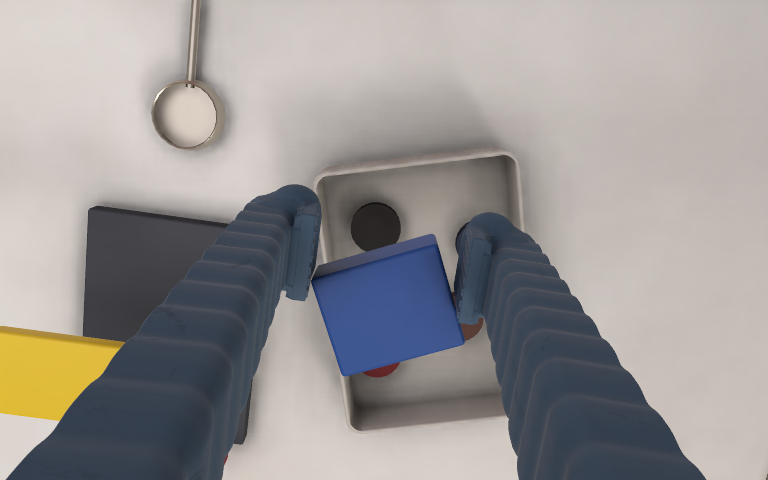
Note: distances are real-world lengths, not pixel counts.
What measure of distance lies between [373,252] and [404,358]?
0.052 m

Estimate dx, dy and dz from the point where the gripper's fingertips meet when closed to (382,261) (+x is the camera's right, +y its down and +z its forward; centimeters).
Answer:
(-0.3, 0.4, -1.3)

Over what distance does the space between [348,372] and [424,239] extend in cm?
7.1

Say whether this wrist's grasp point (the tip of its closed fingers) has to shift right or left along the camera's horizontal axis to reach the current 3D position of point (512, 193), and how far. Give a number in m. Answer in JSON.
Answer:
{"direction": "right", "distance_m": 0.082}

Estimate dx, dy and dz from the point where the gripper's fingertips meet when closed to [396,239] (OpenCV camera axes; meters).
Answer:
(0.006, -0.006, 0.136)

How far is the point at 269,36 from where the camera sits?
1.390 feet

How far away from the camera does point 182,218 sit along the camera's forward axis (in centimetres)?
44.4

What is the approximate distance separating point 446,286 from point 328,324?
0.057 metres

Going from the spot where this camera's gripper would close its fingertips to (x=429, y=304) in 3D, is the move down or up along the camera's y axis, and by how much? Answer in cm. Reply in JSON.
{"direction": "down", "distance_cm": 2.4}

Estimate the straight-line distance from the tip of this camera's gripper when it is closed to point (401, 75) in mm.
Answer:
170

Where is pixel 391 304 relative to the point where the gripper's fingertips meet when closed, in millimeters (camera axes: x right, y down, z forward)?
(1, 24, -9)

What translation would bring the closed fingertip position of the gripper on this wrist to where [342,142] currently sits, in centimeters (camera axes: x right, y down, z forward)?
(-3.0, -7.1, 13.5)

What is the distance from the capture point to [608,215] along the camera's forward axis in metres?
0.448

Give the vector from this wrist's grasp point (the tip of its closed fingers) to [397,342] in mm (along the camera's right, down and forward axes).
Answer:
(4, 42, -5)

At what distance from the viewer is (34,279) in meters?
0.460

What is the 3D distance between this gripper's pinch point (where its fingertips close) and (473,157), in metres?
0.124

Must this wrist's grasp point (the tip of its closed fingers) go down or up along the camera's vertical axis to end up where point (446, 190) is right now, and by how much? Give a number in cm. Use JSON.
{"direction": "up", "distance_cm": 3.9}

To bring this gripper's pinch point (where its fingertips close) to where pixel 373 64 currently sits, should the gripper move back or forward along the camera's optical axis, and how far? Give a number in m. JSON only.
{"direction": "forward", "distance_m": 0.124}

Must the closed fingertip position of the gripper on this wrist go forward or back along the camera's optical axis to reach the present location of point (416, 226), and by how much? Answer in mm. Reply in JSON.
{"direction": "forward", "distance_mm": 144}

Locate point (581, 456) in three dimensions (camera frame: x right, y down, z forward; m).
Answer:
(0.034, 0.038, 0.113)
